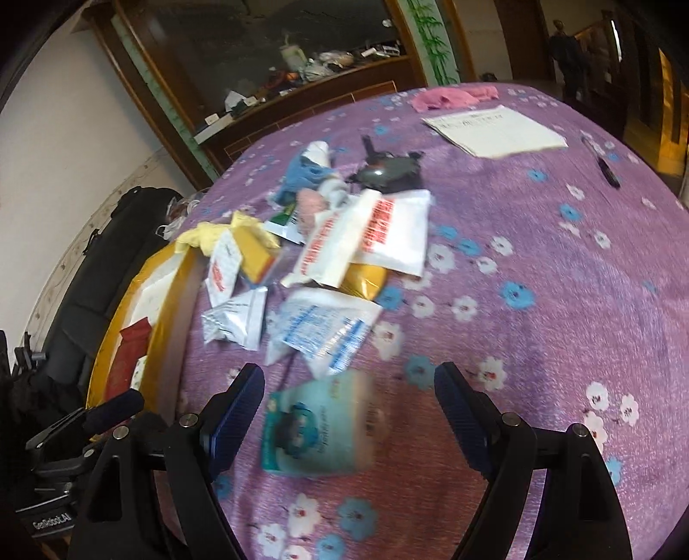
dist the point at x=174, y=204 to the purple tablecloth at pixel x=538, y=280 (inches): 54
the purple tablecloth at pixel x=538, y=280-the point at x=134, y=287 closer to camera: purple tablecloth at pixel x=538, y=280
Euclidean distance the point at x=299, y=94 to the point at x=317, y=175 (inches): 41
straight-line distance the point at x=505, y=114 to the point at x=339, y=477 (inches): 21
the point at x=299, y=94 range from camera (inches): 36
depth excess of the point at x=174, y=204 over the point at x=317, y=175 (inches): 31
spatial distance the point at x=301, y=504 to the point at x=134, y=287 (inches): 17
farther of the point at x=505, y=114 and the point at x=339, y=477: point at x=505, y=114
